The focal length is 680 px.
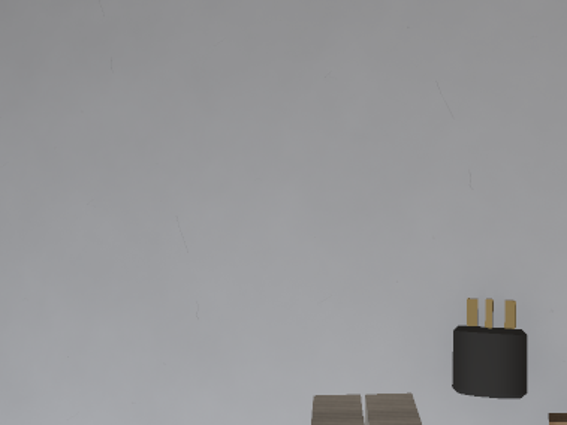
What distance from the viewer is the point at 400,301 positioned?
1.415 ft

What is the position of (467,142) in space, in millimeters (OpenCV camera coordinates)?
(119, -45, 430)

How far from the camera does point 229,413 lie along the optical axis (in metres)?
0.462

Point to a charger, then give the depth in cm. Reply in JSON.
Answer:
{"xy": [489, 355], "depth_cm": 37.5}

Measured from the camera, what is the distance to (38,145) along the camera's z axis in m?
0.551

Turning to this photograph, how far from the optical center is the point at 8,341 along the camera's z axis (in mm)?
533

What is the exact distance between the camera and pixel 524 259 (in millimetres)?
408

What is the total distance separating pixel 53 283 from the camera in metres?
0.527

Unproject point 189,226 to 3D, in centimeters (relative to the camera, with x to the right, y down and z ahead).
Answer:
(-6.7, 1.0, 49.2)

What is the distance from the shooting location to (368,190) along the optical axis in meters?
0.449

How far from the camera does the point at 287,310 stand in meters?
0.457

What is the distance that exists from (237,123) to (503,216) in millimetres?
197
